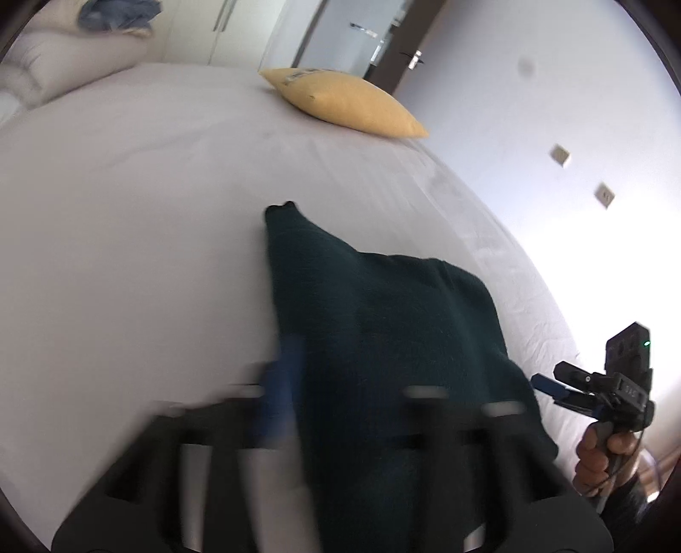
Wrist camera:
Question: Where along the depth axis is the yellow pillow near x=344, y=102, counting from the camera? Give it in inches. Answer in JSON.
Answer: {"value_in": 20.8}

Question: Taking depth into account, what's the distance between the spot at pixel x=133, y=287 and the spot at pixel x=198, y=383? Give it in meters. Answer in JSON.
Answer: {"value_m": 0.098}

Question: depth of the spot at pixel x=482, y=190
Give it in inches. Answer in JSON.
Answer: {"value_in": 61.9}

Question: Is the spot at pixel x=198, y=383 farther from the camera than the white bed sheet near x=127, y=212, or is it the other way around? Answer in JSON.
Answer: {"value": "white bed sheet near x=127, y=212"}

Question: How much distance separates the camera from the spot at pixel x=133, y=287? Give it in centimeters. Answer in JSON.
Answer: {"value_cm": 16.8}

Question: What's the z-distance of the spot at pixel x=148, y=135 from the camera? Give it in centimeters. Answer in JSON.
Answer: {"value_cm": 30.8}

